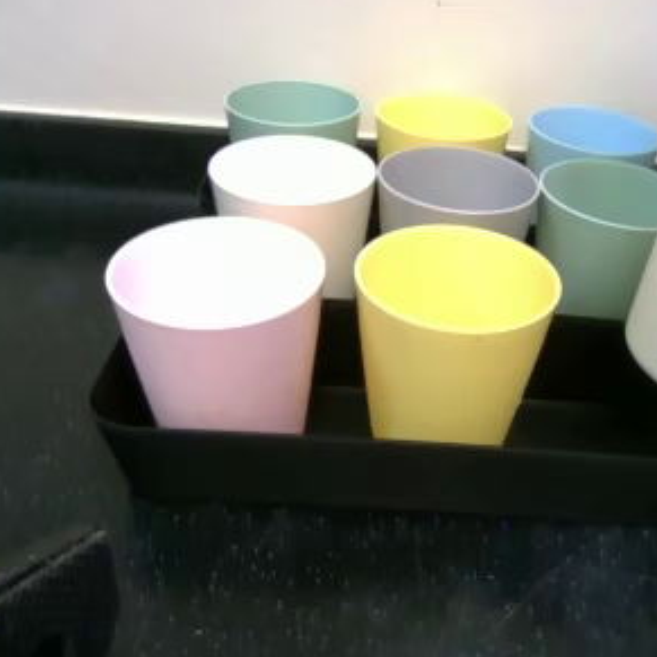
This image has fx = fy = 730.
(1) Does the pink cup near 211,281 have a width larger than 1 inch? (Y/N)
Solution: Y.
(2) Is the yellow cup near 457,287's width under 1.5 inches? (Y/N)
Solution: N.
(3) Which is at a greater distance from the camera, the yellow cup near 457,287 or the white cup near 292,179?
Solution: white cup
